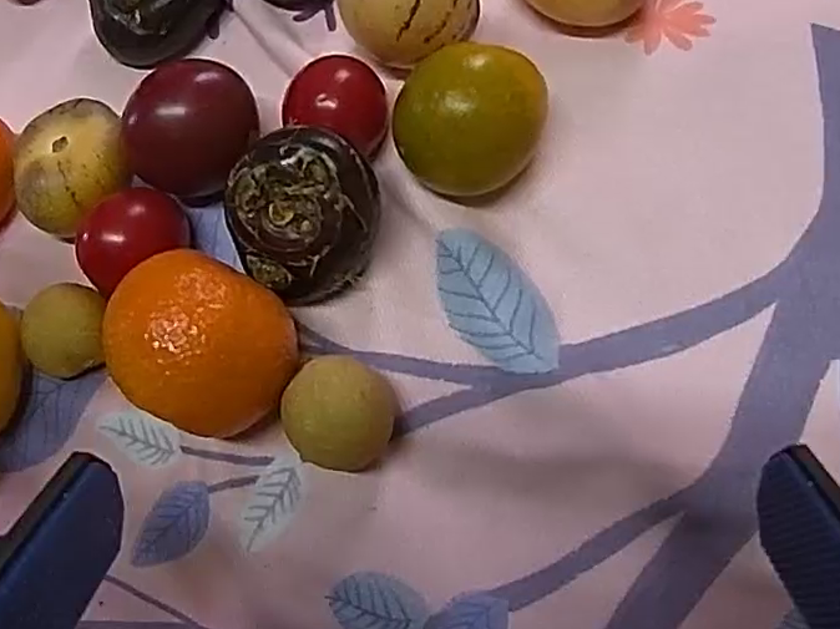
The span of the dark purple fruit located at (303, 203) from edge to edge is 40 millimetres.
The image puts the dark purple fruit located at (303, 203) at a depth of 184 millimetres.
